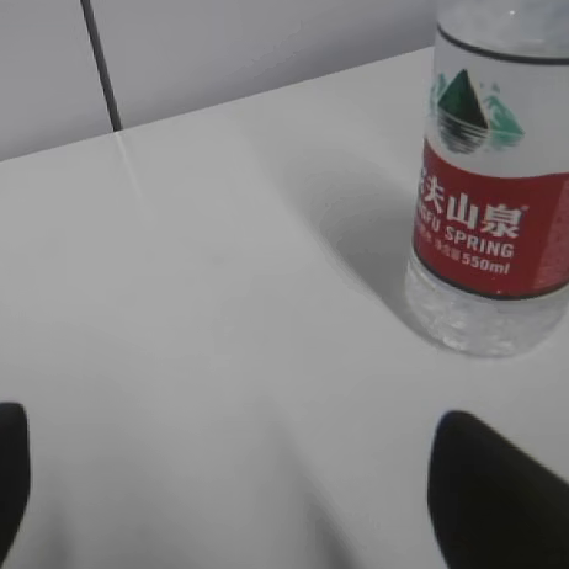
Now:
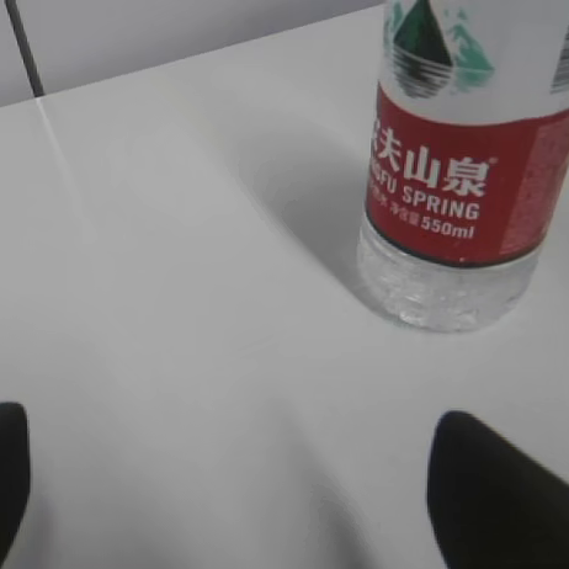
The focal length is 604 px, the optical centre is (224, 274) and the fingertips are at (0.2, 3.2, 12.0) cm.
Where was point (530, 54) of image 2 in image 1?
[555, 121]
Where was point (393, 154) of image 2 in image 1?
[437, 198]
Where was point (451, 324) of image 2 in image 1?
[490, 350]
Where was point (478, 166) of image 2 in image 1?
[512, 212]
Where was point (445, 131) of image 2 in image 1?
[482, 181]
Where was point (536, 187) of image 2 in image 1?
[565, 232]
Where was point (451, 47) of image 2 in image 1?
[486, 113]
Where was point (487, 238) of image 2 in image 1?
[520, 274]
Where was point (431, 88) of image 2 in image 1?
[470, 145]
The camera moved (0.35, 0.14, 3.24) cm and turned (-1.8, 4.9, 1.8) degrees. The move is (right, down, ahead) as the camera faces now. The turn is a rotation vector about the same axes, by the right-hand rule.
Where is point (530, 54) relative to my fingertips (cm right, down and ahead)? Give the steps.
Match in image 1: (555, 121)
Lens distortion: small
Corrected for the turn = (555, 121) rotated by (1.8, -4.9, -1.8) degrees = (488, 98)
Shift in y = 98 - 54 = 44 px
Pixels from centre = 98 - 274 = -176 px
Depth = (focal length * move down - pixels from centre * move ahead) / shift = (604 * 0.14 - (-176) * 3.24) / 44 = (84.56 - (-570.24)) / 44 = 654.8 / 44 = 14.9 cm
Right of the camera = (x - centre x) * depth / focal length = (530 - 224) * 14.9 / 604 = 7.5 cm
Down from the camera = (y - centre y) * depth / focal length = (54 - 274) * 14.9 / 604 = -5.4 cm
Offset = (right, down, depth) - fingertips = (7.5, -5.4, 14.9) - (0.2, 3.2, 12.0) = (7.3, -8.6, 2.9) cm
If I closed now, would that point be between the fingertips? no
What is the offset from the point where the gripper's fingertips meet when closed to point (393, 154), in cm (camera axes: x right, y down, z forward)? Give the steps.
Match in image 1: (437, 198)
Lens distortion: small
Corrected for the turn = (437, 198) rotated by (1.8, -4.9, -1.8) degrees = (379, 175)
Shift in y = 175 - 154 = 21 px
Pixels from centre = 175 - 274 = -99 px
Depth = (focal length * move down - pixels from centre * move ahead) / shift = (604 * 0.14 - (-99) * 3.24) / 21 = (84.56 - (-320.76)) / 21 = 405.32 / 21 = 19.3 cm
Right of the camera = (x - centre x) * depth / focal length = (393 - 224) * 19.3 / 604 = 5.4 cm
Down from the camera = (y - centre y) * depth / focal length = (154 - 274) * 19.3 / 604 = -3.8 cm
Offset = (right, down, depth) - fingertips = (5.4, -3.8, 19.3) - (0.2, 3.2, 12.0) = (5.2, -7.0, 7.3) cm
If I closed now, would that point be between the fingertips? no
